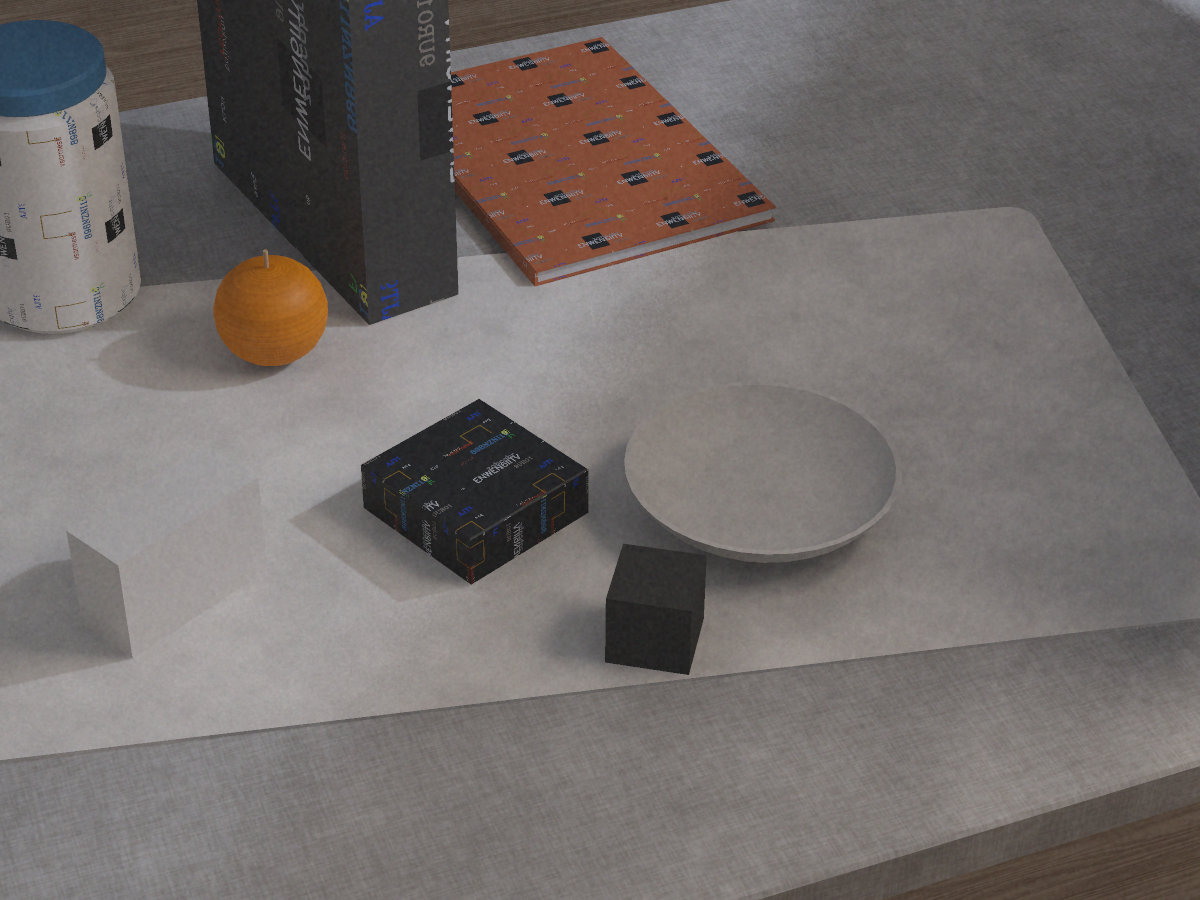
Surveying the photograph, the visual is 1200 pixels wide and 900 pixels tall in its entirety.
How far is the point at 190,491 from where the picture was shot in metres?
1.111

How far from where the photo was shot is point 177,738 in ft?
3.494

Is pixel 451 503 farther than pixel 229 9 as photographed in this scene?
No

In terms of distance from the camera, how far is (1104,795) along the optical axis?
104.8 centimetres

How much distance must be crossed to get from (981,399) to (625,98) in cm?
34.6

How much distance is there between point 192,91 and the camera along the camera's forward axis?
9.735 feet

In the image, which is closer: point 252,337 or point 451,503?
point 451,503

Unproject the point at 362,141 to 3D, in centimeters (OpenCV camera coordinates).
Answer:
(-12.2, -15.8, 124.3)

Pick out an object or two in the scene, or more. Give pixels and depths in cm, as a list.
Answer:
- box (475, 490): 115.7 cm

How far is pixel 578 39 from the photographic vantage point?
157.0 cm

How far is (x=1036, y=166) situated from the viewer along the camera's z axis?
145.1 cm

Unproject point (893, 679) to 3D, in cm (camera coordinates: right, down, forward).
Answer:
(13.4, 10.4, 110.1)

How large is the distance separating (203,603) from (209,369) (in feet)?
0.629

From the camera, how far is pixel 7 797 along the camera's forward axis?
3.409 ft

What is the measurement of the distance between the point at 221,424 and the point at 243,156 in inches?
8.56

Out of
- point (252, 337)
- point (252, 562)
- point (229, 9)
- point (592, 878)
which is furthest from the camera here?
point (229, 9)

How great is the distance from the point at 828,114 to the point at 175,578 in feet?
1.907

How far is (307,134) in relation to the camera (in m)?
1.297
